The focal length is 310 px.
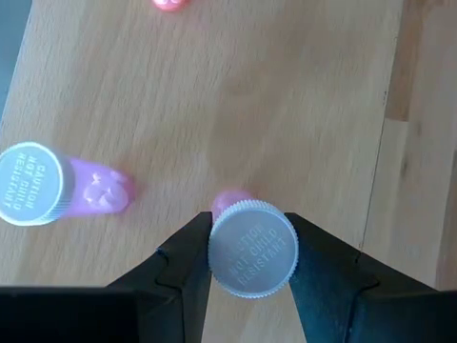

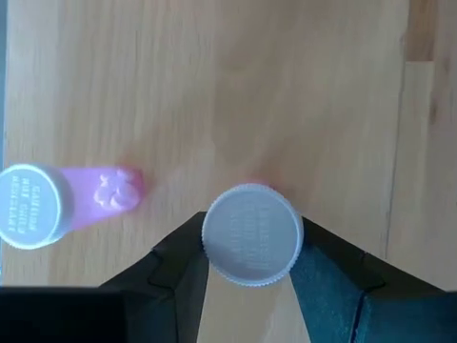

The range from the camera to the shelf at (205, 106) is 144 millimetres.
